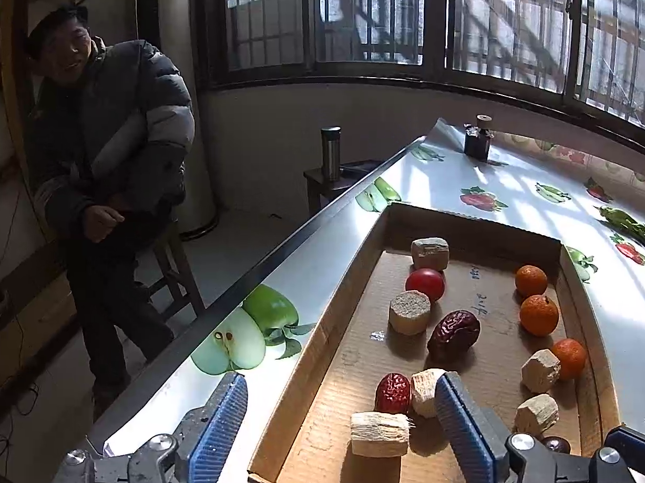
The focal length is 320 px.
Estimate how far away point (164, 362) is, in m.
0.214
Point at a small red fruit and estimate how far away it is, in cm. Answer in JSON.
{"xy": [394, 387], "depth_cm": 18.6}
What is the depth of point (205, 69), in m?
1.436
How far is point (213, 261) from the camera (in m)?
1.616
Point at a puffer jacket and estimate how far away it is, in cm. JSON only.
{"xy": [120, 132], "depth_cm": 62.8}
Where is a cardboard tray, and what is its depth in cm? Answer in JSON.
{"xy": [304, 463], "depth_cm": 16.8}
